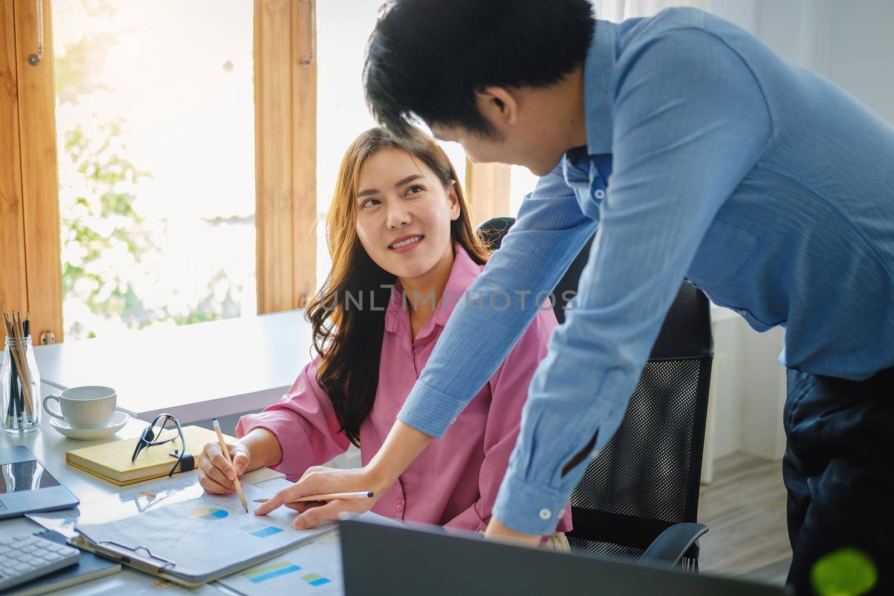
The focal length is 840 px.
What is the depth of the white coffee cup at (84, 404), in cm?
144.9
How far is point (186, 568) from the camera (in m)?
0.951
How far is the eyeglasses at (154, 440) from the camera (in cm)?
131.2
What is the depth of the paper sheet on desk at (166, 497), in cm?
114.5
